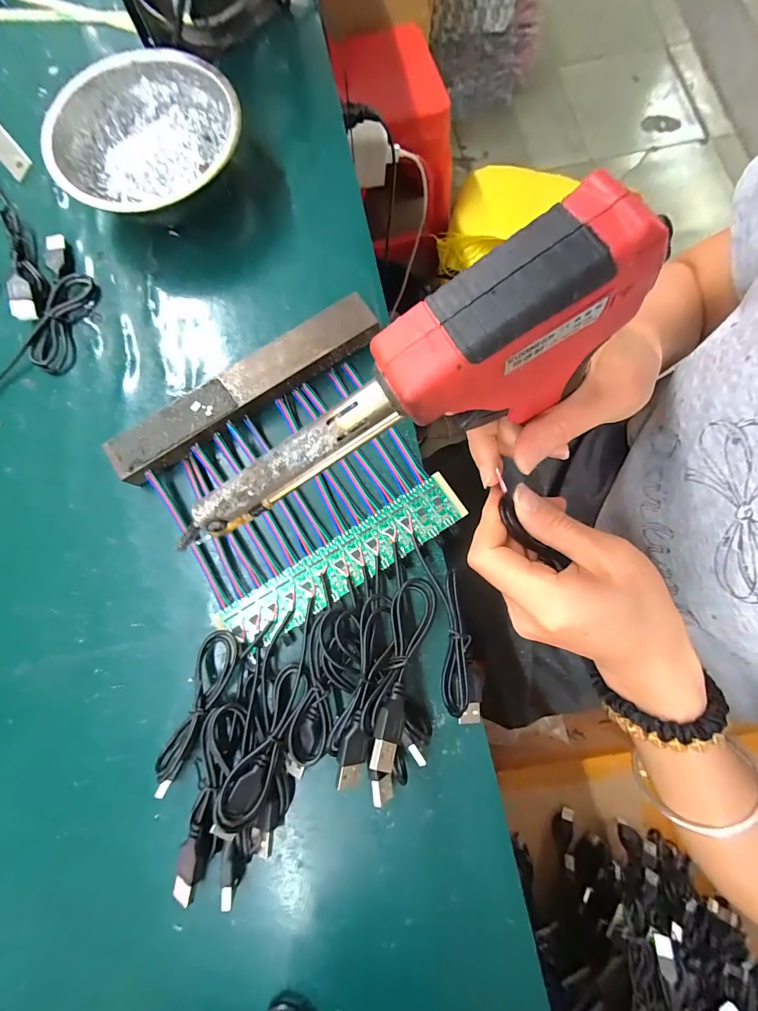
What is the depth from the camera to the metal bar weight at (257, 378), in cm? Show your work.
Edge pixels: (114, 470), (371, 311)
Real size across the line of sight ≈ 19.8 cm
Apparent size = √((371 - 114)² + (470 - 311)²) = 302 px
Focal length ≈ 370 px
Distance = focal length · real size / apparent size = 370 · 19.8 / 302 = 24.3 cm
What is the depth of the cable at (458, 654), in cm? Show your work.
Edge pixels: (418, 538), (452, 715)
Real size across the line of sight ≈ 10.4 cm
Apparent size = √((452 - 418)² + (715 - 538)²) = 180 px
Distance = focal length · real size / apparent size = 370 · 10.4 / 180 = 21.4 cm
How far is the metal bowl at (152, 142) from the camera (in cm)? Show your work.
Edge pixels: (40, 131), (241, 131)
Real size across the line of sight ≈ 15.0 cm
Apparent size = 241 - 40 = 201 px
Distance = focal length · real size / apparent size = 370 · 15.0 / 201 = 27.6 cm
